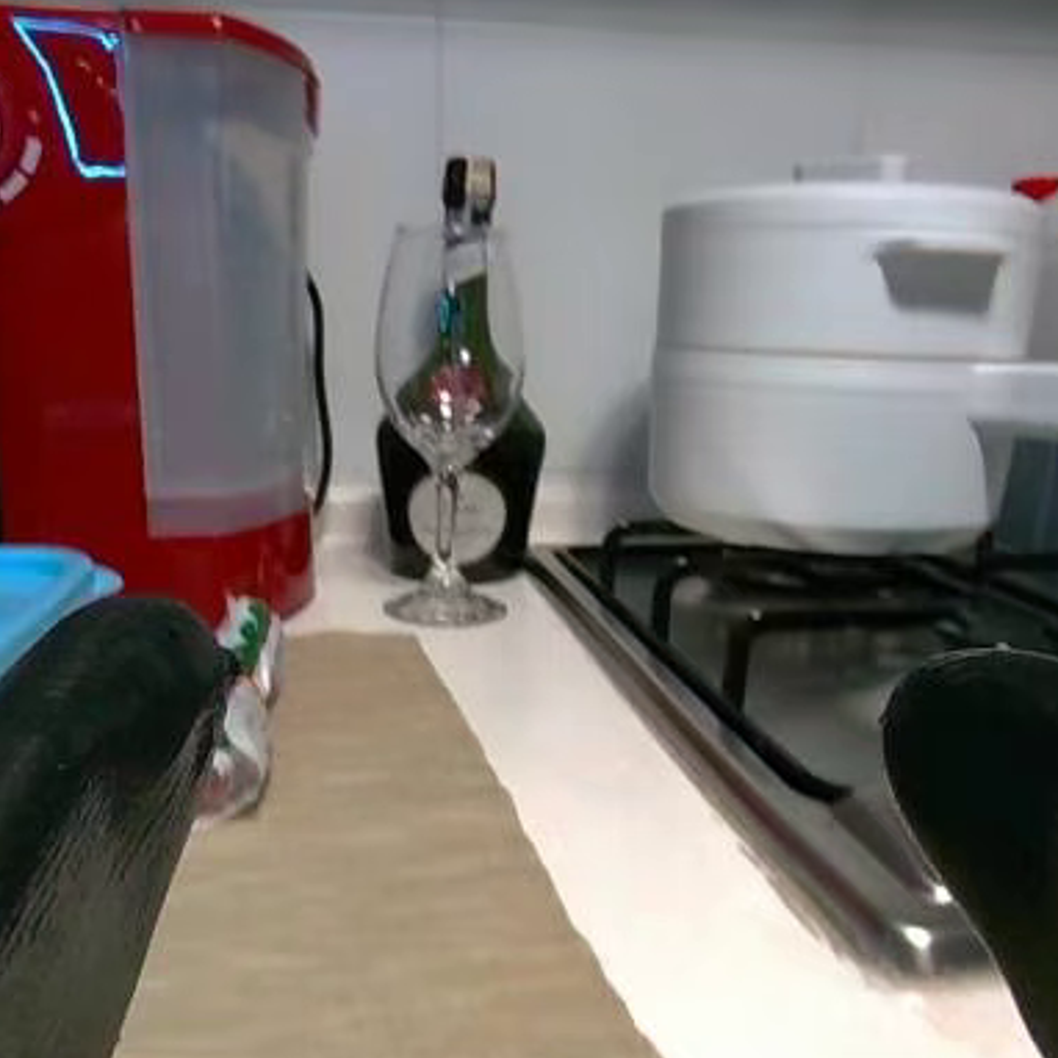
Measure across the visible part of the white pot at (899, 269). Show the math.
Real span ≈ 17.2 cm
Opposite edges: (663, 264), (1037, 273)
Apparent span = √((1037 − 663)² + (273 − 264)²) = 374 px
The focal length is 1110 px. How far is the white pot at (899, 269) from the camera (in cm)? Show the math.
Depth = focal length × real span ÷ apparent span = 1110 × 17.2 ÷ 374 = 51.0 cm
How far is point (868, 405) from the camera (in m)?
0.505
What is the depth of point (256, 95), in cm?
48.8
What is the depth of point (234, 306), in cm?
49.9
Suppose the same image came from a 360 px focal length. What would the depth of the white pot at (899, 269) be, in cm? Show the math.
Depth = focal length × real span ÷ apparent span = 360 × 17.2 ÷ 374 = 16.6 cm
